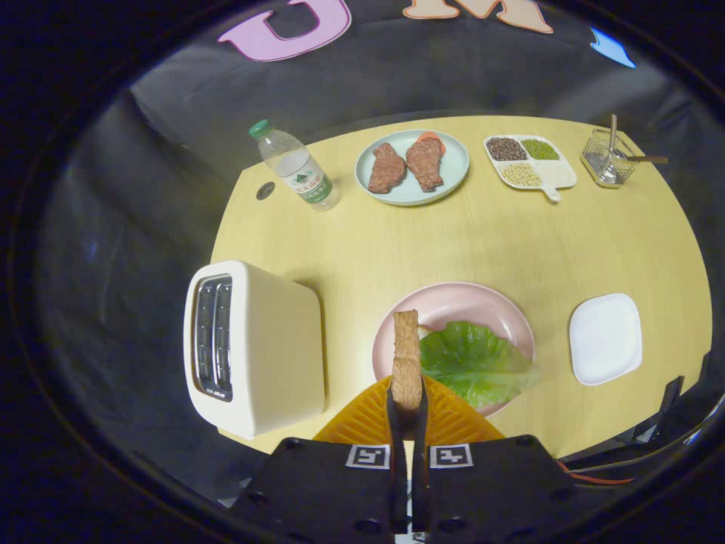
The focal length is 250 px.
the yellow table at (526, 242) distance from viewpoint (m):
0.316
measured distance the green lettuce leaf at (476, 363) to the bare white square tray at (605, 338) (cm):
20.8
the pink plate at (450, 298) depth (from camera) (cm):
31.4
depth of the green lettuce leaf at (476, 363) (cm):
26.1
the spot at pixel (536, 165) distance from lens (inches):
13.1
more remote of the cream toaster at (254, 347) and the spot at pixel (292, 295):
spot at pixel (292, 295)
